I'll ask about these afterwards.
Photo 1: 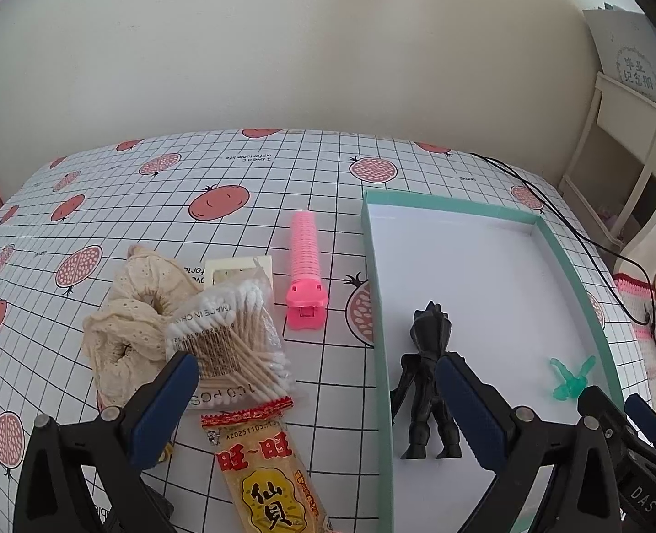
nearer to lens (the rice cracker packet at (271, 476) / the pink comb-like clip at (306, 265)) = the rice cracker packet
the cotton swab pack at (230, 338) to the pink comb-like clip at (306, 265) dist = 8.0 cm
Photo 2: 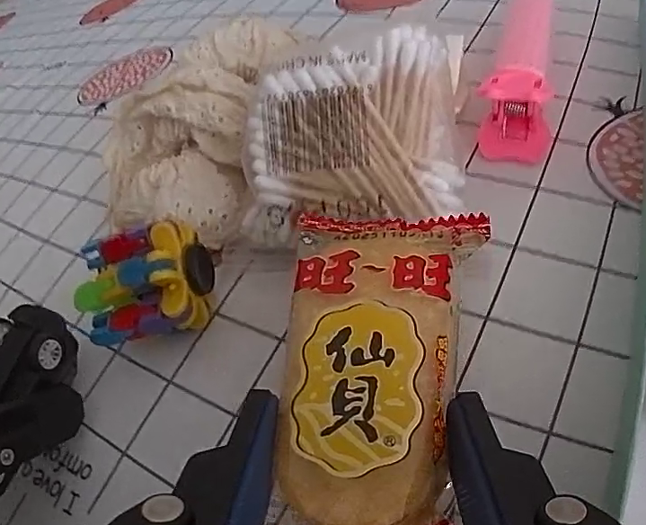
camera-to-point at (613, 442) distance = 12.3 cm
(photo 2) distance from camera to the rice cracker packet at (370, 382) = 11.1 cm
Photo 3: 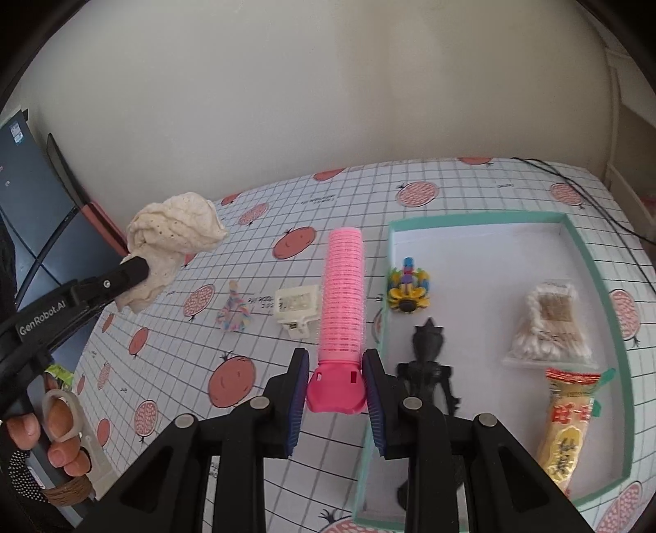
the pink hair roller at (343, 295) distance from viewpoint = 13.0 cm
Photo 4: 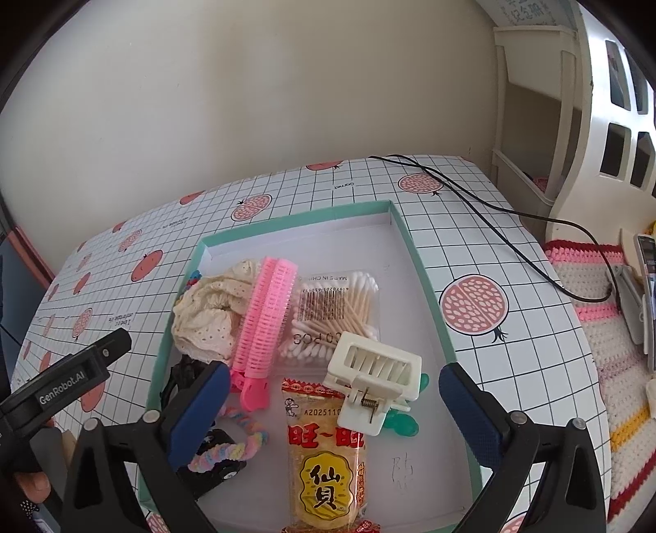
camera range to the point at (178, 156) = 42.6 cm
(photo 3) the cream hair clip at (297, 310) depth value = 24.7 cm
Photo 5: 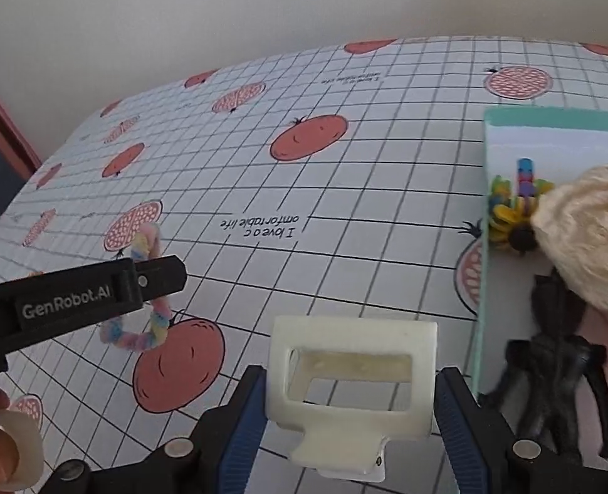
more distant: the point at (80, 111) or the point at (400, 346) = the point at (80, 111)
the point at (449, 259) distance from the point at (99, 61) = 87.8 cm
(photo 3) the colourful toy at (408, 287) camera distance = 20.1 cm
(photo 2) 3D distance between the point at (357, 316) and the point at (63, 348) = 11.0 cm
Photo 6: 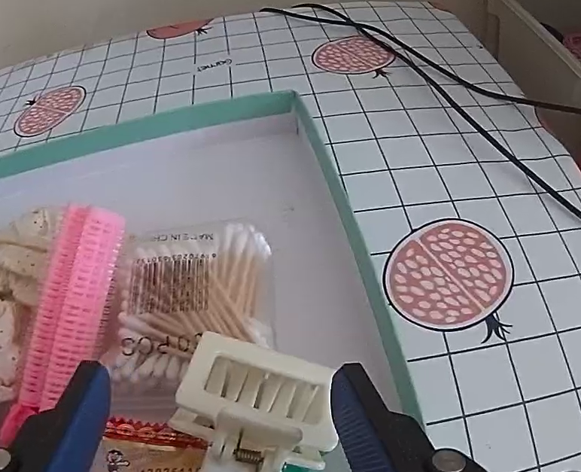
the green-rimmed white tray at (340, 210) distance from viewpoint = 22.0 cm
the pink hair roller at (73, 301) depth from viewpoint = 14.9 cm
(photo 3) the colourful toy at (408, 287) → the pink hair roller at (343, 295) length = 9.0 cm
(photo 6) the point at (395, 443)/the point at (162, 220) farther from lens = the point at (162, 220)
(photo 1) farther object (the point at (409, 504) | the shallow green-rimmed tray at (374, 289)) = the shallow green-rimmed tray at (374, 289)
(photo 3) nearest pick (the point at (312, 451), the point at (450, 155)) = the point at (312, 451)
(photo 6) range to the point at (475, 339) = 18.9 cm
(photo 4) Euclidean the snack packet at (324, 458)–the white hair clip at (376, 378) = 5.2 cm
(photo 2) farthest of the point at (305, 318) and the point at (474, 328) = the point at (474, 328)
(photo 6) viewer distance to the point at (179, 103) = 31.7 cm
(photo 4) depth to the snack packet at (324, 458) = 10.6 cm
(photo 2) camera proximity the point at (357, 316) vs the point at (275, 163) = the point at (357, 316)
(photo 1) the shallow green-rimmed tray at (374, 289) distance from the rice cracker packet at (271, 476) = 13.7 cm
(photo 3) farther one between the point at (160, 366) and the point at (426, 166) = the point at (426, 166)
